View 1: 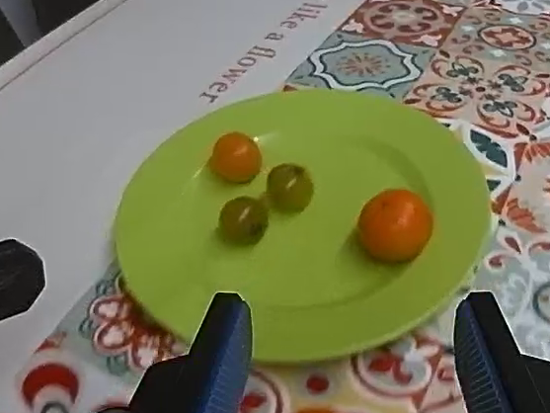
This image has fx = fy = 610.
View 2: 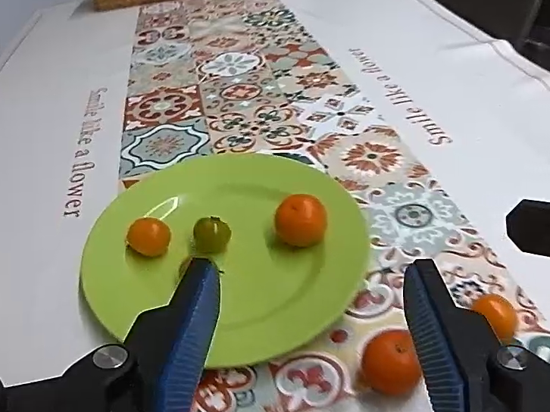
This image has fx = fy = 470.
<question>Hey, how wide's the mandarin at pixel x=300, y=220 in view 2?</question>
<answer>My estimate is 1.5 inches.</answer>
